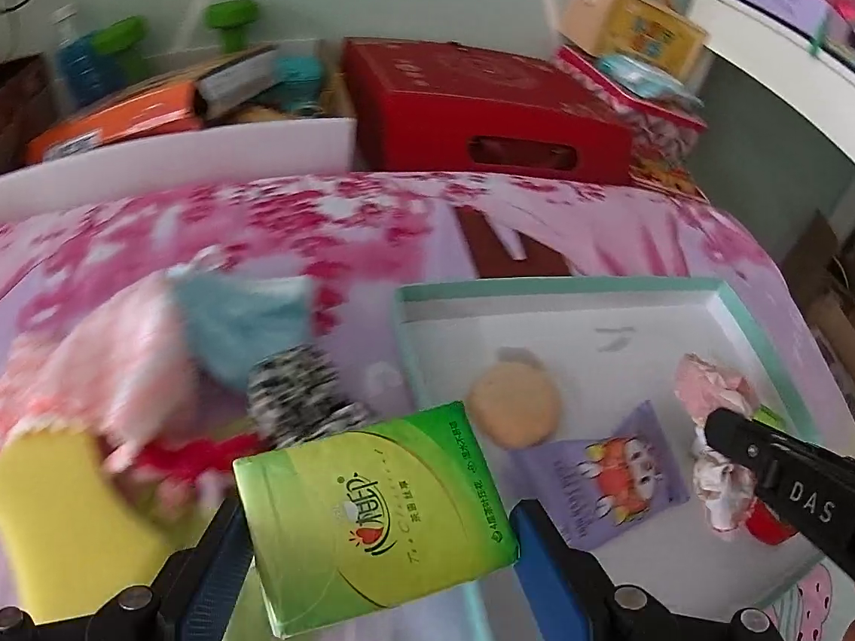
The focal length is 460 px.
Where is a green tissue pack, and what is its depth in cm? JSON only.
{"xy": [389, 514], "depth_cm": 10.6}
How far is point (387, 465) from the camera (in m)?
0.111
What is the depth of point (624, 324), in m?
0.293
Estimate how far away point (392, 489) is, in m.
0.109
